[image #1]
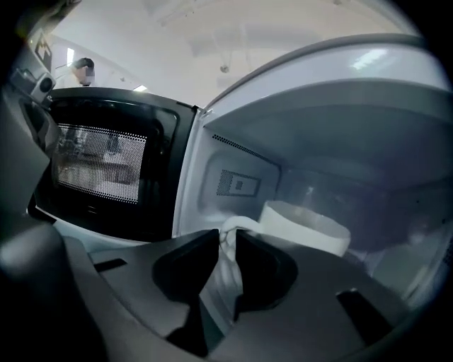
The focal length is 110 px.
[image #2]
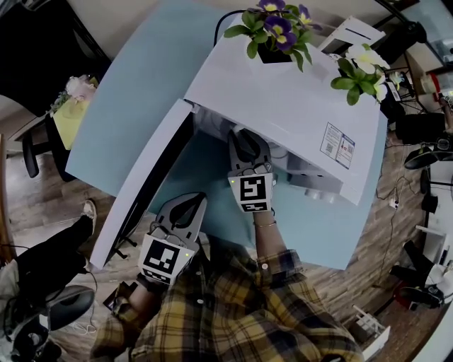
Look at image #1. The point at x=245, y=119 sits 105 millimeters from the camera.
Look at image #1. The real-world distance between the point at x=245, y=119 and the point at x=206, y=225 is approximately 178 millimeters.
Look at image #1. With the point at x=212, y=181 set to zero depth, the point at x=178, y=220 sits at -33 millimeters.
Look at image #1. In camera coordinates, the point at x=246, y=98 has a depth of 74 millimeters.
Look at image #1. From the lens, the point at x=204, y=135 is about 146 millimeters away.
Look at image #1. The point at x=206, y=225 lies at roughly 183 millimeters from the camera.
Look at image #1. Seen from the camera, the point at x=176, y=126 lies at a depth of 135 millimeters.
